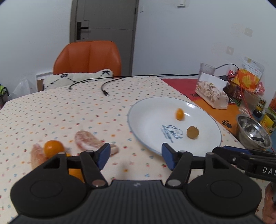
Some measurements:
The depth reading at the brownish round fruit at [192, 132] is 9.9 inches.
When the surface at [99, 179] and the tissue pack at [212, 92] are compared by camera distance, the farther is the tissue pack at [212, 92].
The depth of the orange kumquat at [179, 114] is 12.0 inches.
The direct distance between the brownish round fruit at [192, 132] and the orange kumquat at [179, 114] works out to 2.6 inches.
